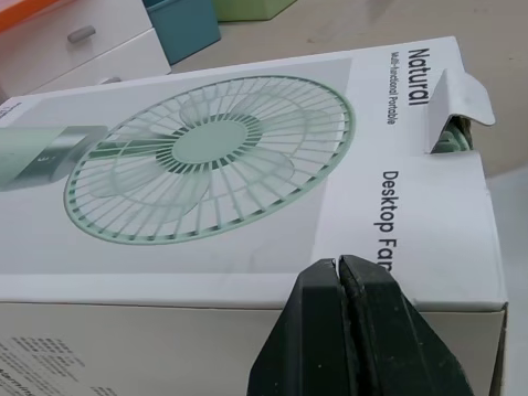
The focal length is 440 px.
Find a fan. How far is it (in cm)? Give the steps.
Position in the image: (222, 153)
Endpoints: (66, 208), (351, 113)
Apparent size = √((351 − 66)² + (208 − 113)²) = 300 px
Actual size ≈ 10.0 cm
Distance = focal length × actual size ÷ apparent size = 440 × 10.0 ÷ 300 = 14.7 cm
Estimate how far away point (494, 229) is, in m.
0.108
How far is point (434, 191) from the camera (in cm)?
12.2
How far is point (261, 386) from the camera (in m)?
0.063
